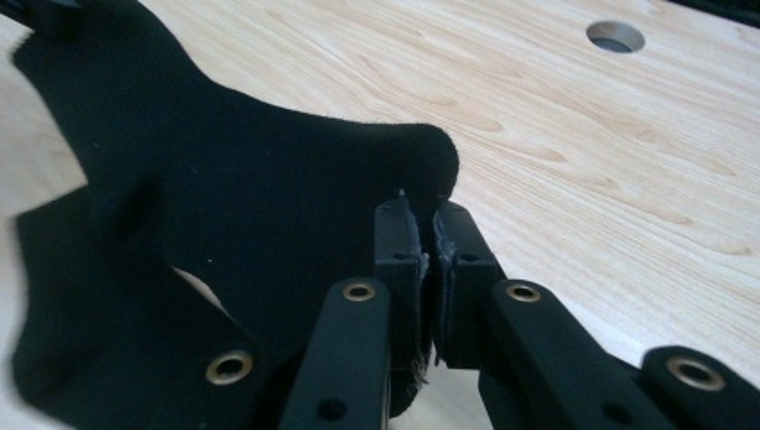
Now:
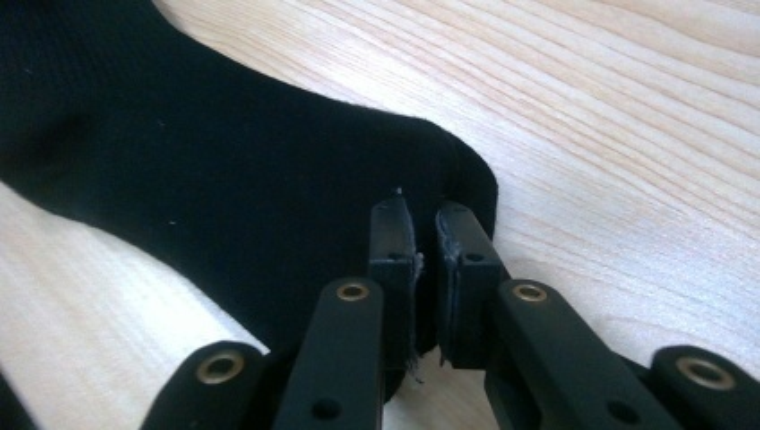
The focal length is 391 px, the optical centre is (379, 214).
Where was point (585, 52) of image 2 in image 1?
hidden
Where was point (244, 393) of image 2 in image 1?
on the gripper
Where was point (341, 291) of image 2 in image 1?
on the gripper
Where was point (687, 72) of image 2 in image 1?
hidden
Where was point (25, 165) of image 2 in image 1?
[46, 371]
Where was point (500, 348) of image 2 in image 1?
on the gripper
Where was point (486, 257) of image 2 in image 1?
on the gripper
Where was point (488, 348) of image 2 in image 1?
on the gripper
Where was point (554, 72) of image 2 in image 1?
hidden
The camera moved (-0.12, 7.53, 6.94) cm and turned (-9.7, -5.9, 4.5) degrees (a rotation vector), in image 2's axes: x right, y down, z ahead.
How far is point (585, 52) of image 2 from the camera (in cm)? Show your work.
In image 1: hidden, so can't triangulate
Depth ≈ 14.5 cm
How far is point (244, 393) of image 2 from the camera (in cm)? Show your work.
In image 1: it moves with the camera, so can't triangulate
Depth ≈ 5.3 cm
